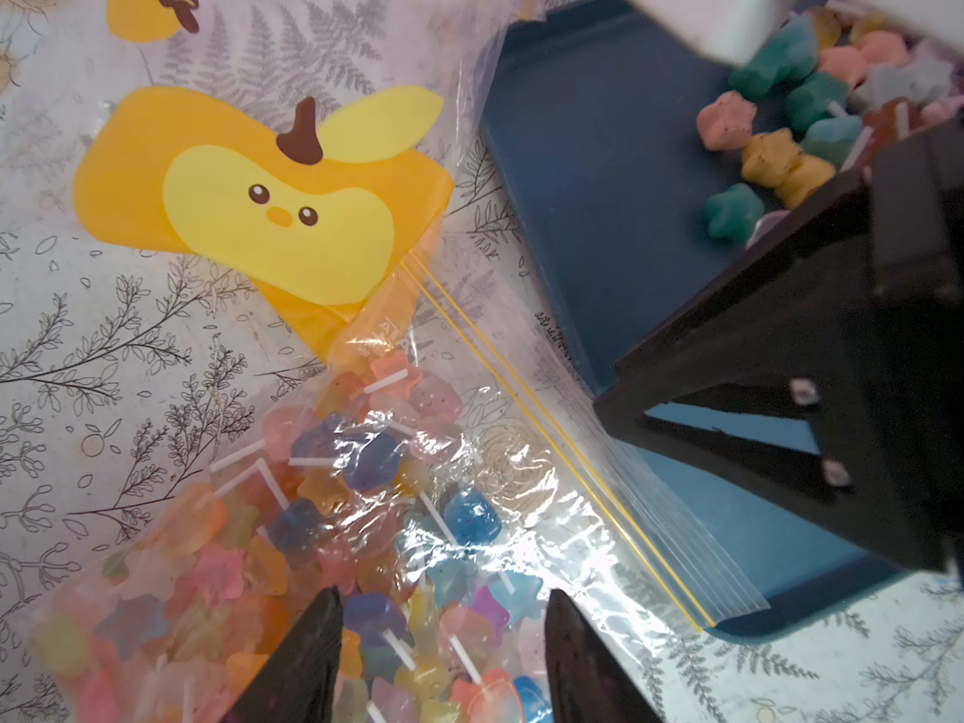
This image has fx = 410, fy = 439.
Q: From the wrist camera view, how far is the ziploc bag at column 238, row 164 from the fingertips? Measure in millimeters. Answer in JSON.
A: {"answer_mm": 156}
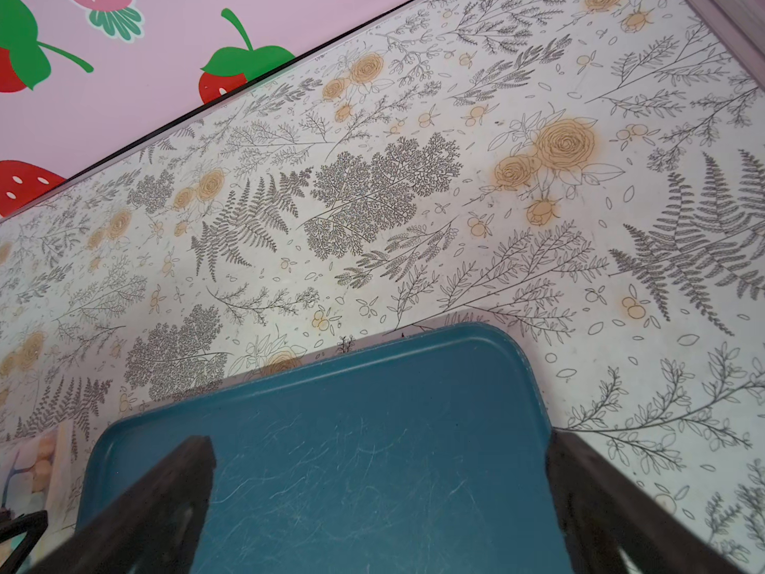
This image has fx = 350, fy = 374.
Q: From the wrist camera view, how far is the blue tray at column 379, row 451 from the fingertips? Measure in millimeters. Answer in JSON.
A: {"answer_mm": 151}
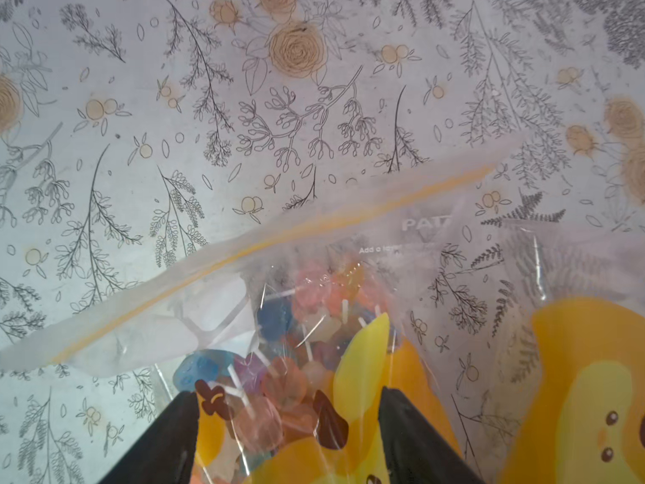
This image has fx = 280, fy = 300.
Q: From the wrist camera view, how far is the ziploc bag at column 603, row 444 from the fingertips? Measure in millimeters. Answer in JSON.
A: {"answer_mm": 180}
